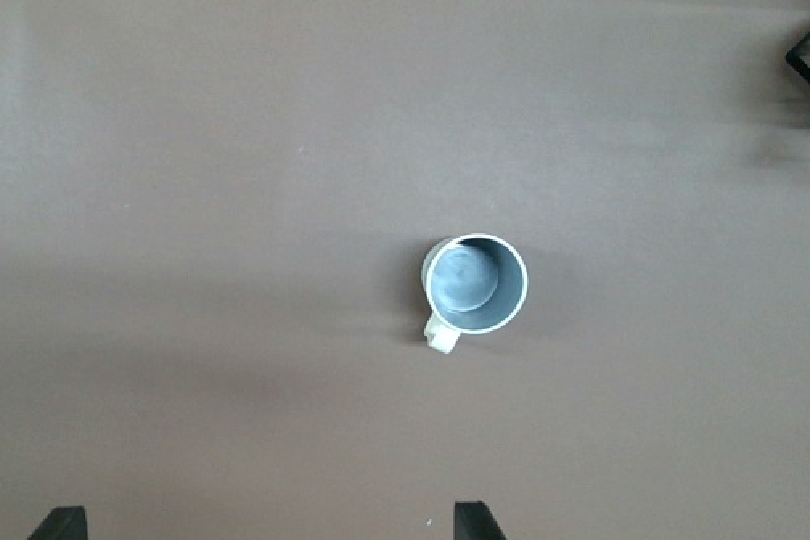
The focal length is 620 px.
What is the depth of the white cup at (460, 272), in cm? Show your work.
Actual size ~ 9.2 cm
Opposite edges: (445, 240), (489, 331)
Size in pixels = sqrt((489 - 445)**2 + (331 - 240)**2) = 101 px
Distance from the camera = focal length * actual size / size in pixels = 620 * 9.2 / 101 = 56.5 cm
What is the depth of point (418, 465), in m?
0.62
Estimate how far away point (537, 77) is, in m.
0.57
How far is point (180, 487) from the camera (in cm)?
65.5
